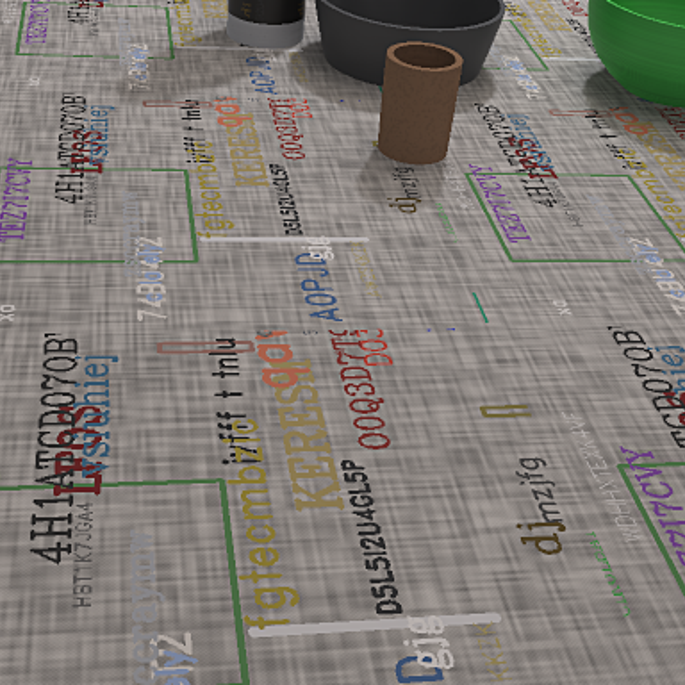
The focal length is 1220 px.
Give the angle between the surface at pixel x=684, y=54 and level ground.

approx. 82 deg

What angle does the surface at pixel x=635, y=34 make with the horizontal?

approx. 85 deg

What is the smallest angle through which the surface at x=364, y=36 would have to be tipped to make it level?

approx. 78 deg

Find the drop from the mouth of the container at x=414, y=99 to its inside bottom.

approx. 49 mm

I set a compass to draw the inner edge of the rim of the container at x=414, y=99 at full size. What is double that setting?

approx. 32 mm

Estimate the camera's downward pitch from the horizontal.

approx. 34 deg

